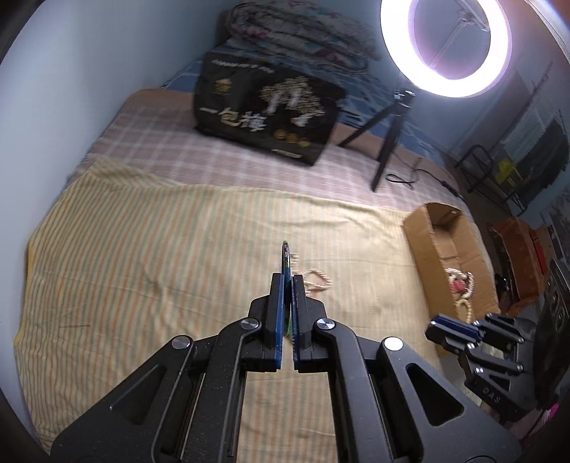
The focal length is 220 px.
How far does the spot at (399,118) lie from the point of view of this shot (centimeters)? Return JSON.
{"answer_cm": 32.0}
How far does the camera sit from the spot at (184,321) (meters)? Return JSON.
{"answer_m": 0.195}
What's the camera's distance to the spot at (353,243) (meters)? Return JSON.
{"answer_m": 0.309}
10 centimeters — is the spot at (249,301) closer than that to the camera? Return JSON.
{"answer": false}
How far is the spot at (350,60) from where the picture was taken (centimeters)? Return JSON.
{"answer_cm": 81.8}
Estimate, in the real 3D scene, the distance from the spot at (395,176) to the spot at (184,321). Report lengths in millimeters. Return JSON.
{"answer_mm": 486}
